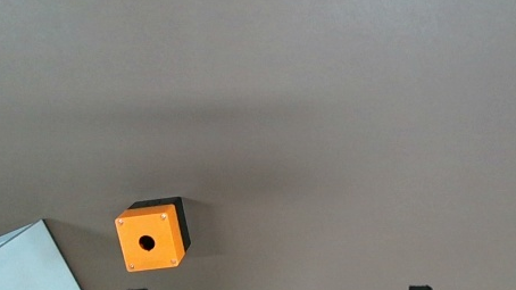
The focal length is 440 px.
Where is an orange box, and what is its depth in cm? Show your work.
Location: (152, 233)
Endpoints: (120, 242), (186, 228)
Size in the image = sqrt((186 - 120)**2 + (242 - 228)**2) = 67 px
Physical size ~ 8.9 cm
Depth = focal length * physical size / size in the image = 440 * 8.9 / 67 = 58.4 cm
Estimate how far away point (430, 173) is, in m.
0.619
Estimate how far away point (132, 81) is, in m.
0.600
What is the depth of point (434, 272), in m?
0.652
